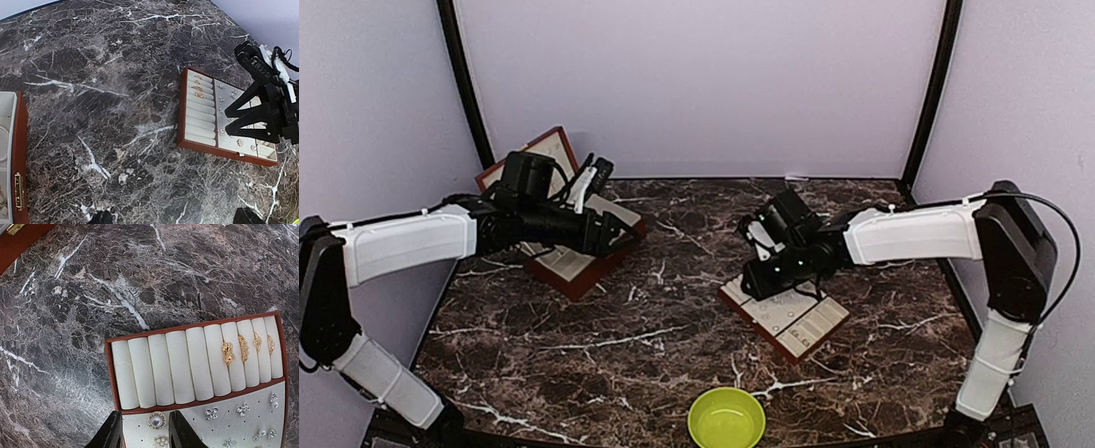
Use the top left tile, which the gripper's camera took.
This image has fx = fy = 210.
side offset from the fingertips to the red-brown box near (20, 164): 17.0 centimetres to the left
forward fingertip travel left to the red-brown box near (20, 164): 8.6 centimetres
